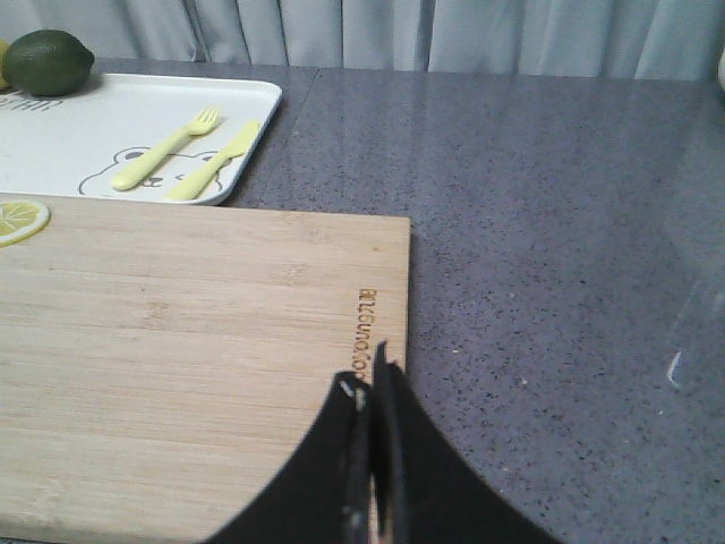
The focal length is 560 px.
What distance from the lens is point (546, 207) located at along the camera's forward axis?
1.468ft

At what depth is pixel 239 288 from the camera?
1.105 ft

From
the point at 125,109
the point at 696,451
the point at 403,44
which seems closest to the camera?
the point at 696,451

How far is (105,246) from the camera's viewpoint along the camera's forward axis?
36.9 cm

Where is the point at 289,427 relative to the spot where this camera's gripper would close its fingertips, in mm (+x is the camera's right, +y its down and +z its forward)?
(-35, 46, 141)

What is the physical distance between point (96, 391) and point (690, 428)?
0.960 ft

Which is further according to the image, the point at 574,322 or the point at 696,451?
the point at 574,322

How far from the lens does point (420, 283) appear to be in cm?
36.8

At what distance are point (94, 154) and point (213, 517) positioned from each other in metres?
0.383

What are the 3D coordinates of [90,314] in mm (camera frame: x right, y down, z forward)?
(-152, 31, 317)

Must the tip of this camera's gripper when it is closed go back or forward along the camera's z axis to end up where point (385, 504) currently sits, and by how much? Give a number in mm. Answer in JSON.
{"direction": "back", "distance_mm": 33}

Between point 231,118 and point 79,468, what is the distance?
1.332ft

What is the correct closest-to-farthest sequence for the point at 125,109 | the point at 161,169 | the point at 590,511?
the point at 590,511 < the point at 161,169 < the point at 125,109

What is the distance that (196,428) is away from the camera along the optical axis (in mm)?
257

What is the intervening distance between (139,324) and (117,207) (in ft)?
0.434

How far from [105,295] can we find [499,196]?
304mm

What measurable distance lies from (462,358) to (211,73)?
532 millimetres

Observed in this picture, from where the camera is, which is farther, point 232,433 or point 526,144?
point 526,144

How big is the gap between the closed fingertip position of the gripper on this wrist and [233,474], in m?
0.147

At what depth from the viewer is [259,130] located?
52.4 cm

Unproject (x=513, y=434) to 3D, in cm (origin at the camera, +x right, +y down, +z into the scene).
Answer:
(7.6, 8.6, 27.5)

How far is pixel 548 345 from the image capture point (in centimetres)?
32.4

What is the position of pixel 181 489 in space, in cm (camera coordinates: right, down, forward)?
(-7.3, 9.5, 23.3)

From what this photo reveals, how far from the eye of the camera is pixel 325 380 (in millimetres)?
280

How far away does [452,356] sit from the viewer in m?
0.316

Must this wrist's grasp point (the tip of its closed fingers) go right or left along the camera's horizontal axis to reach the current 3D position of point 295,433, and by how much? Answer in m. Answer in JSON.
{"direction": "left", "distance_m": 0.032}

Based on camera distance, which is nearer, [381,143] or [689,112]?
[381,143]
